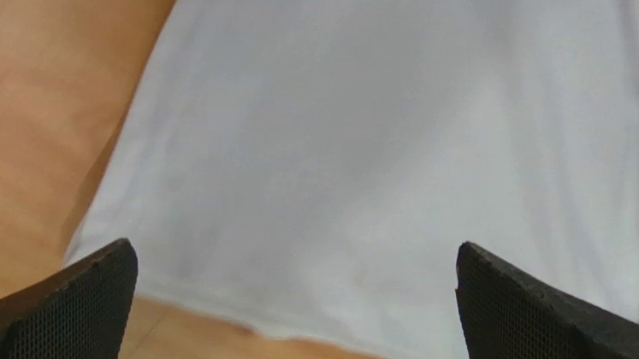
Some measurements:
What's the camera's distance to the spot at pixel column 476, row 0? 25.2 cm
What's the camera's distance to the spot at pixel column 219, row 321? 28.3 cm
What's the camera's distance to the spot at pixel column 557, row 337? 9.1 cm
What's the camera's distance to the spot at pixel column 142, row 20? 21.4 cm
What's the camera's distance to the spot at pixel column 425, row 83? 26.2 cm
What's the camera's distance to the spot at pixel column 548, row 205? 31.5 cm
